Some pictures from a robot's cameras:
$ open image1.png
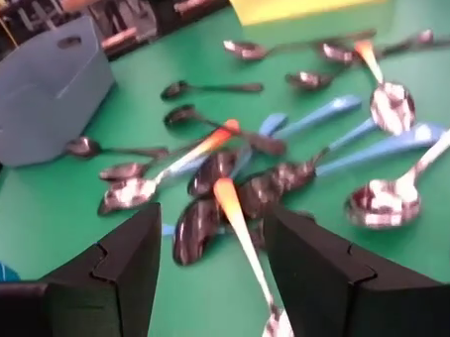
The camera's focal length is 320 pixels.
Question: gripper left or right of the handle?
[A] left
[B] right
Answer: [A] left

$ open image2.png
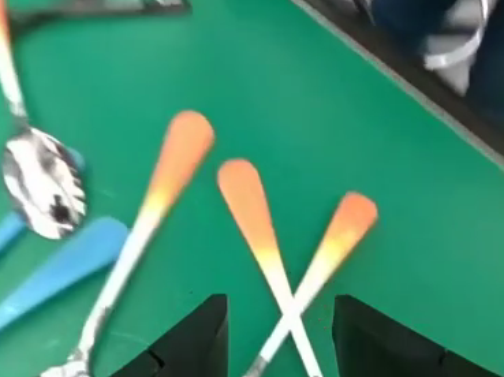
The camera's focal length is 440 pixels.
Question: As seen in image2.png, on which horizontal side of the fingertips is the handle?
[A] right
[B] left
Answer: [B] left

